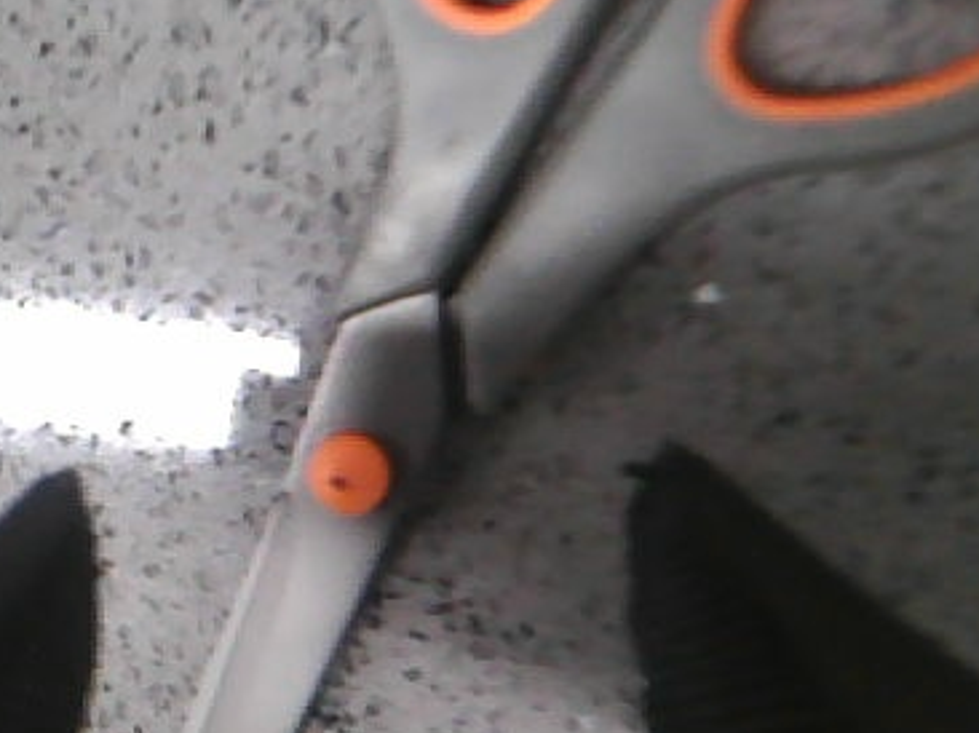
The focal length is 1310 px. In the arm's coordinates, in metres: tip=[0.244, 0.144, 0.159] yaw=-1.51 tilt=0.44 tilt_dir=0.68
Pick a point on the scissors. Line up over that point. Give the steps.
Scissors: at (493, 242)
Going straight down, the gripper lands at: (483, 454)
Offset right in the picture ~ 0.004 m
Offset up in the picture ~ 0.027 m
Picture right, in the arm's axes = (cos(yaw), sin(yaw)) = (cos(-1.51), sin(-1.51)) = (0.061, -0.998)
Picture up, in the arm's axes = (-sin(yaw), cos(yaw)) = (0.998, 0.061)
Move = offset right * picture right + offset up * picture up = 0.004 * (0.061, -0.998) + 0.027 * (0.998, 0.061) = (0.027, -0.002) m
Target = tip + move = (0.244, 0.144) + (0.027, -0.002) = (0.271, 0.142) m
Distance to move = sqrt(0.027**2 + (-0.002)**2) = 0.027 m
Lined up to begin with (within 0.02 m)? 0.027 >= 0.02, so no
